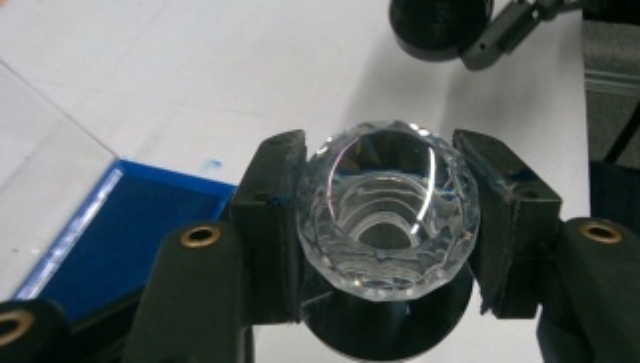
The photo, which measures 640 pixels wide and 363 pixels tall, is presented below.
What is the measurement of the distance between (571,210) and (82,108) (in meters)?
0.333

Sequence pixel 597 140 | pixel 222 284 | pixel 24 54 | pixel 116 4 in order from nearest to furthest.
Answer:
1. pixel 222 284
2. pixel 24 54
3. pixel 116 4
4. pixel 597 140

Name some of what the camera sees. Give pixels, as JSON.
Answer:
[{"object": "clear faceted crystal knob", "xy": [387, 206]}]

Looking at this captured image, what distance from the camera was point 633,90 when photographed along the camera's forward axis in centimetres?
111.1

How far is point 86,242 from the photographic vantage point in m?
0.240

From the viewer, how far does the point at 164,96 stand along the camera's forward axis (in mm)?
324

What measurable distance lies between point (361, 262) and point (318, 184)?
20 millimetres

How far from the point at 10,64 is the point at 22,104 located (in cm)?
16.4

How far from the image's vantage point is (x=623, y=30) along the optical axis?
124.7cm

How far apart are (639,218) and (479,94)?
15.5 centimetres

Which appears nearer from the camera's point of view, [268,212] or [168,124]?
[268,212]

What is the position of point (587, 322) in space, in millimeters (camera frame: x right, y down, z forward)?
(41, 21, 61)

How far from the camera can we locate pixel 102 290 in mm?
223

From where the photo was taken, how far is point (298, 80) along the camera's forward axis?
319 millimetres

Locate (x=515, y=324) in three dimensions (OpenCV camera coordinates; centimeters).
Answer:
(9.6, 7.0, 20.2)

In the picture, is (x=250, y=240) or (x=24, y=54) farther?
(x=24, y=54)

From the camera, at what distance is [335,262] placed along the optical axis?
89 millimetres

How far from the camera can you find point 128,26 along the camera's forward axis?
380 mm
